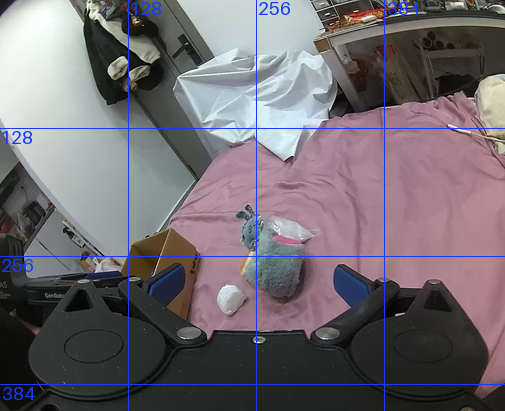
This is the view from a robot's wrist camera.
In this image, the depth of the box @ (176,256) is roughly 41 cm.
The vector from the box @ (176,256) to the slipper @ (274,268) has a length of 23 cm.
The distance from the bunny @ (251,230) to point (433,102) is 51 cm.
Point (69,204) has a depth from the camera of 104 cm.
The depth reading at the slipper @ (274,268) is 26 cm.
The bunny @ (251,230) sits 33 cm from the camera.
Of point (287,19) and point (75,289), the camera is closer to point (75,289).
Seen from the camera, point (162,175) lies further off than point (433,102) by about 118 cm.
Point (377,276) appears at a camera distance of 25 cm.
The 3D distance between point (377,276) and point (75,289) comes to 28 cm.
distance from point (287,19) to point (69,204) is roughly 146 cm
